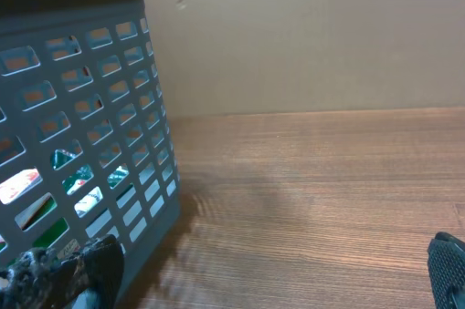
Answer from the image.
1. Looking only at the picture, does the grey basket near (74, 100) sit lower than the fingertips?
No.
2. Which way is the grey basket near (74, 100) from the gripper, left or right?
Pretty sure it's left.
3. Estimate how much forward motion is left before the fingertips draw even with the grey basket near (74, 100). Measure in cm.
About 13.5 cm, forward only.
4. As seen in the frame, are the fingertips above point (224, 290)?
Yes.
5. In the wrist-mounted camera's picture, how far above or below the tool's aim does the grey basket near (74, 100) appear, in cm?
The grey basket near (74, 100) is 0.7 cm up.
